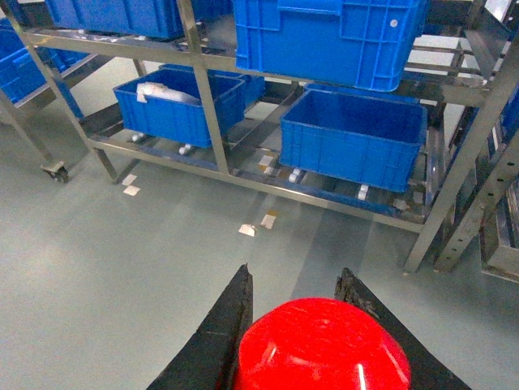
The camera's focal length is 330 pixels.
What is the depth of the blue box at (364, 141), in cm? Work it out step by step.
True span ≈ 40.9 cm
Opposite edges: (282, 129), (419, 149)
Span in the image = sqrt((419 - 282)^2 + (149 - 129)^2) = 138 px
Distance = focal length * true span / span in the image = 330 * 40.9 / 138 = 97.8 cm
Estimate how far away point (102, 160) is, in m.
1.397
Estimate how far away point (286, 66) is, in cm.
61.0
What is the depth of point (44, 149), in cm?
142.6
